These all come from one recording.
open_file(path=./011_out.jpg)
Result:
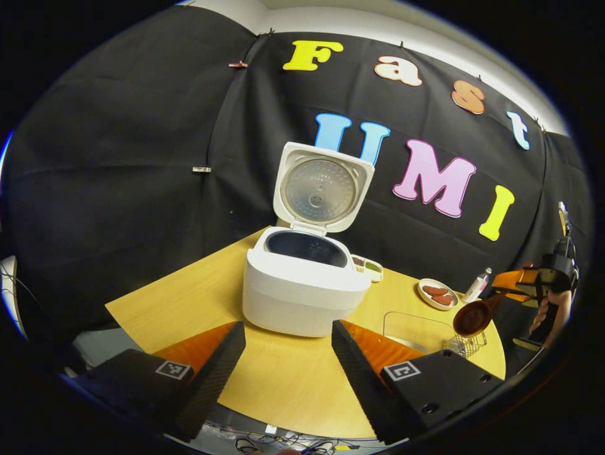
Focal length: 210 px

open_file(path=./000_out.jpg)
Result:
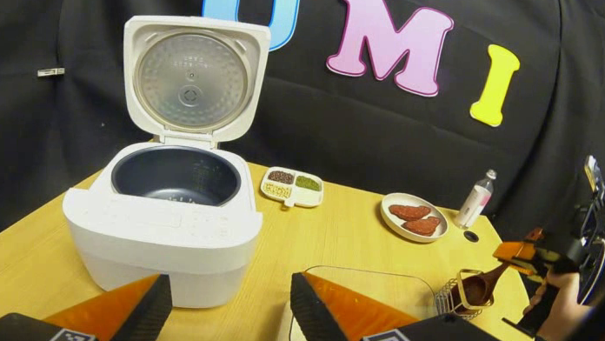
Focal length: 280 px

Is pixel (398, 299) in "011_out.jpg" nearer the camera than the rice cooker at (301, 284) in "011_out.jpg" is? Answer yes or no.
No.
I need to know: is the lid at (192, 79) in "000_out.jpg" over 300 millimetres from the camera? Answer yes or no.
Yes.
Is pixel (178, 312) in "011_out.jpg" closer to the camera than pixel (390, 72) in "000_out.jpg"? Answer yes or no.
Yes.
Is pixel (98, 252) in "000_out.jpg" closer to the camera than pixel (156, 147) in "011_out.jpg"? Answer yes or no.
Yes.
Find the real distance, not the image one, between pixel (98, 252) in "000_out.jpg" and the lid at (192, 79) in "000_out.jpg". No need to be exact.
332 millimetres.
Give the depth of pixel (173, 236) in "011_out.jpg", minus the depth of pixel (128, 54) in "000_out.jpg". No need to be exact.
523 millimetres.
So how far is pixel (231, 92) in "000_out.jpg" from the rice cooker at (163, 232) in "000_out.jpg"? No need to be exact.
295 millimetres.
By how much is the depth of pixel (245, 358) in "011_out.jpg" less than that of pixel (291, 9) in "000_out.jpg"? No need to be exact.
361 millimetres.
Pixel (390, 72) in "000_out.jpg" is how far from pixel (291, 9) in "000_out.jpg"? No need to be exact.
341 millimetres.
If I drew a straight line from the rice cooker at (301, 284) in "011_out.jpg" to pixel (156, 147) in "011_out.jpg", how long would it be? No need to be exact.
823 millimetres.
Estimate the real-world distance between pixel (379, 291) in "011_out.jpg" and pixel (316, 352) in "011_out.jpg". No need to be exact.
373 millimetres.
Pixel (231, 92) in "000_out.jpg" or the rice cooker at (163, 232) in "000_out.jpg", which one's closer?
The rice cooker at (163, 232) in "000_out.jpg".
